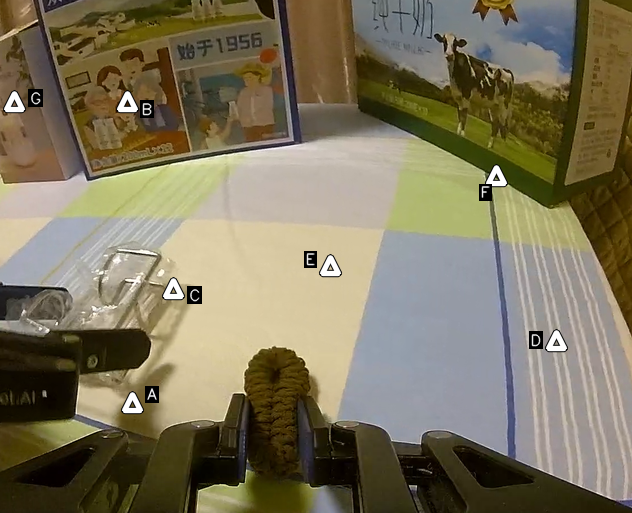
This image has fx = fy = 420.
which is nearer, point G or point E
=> point E
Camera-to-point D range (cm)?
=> 19.2
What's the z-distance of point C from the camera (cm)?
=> 24.3
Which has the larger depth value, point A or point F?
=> point F
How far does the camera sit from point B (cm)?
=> 35.4
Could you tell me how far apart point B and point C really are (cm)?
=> 22.3
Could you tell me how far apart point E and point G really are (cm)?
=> 38.9
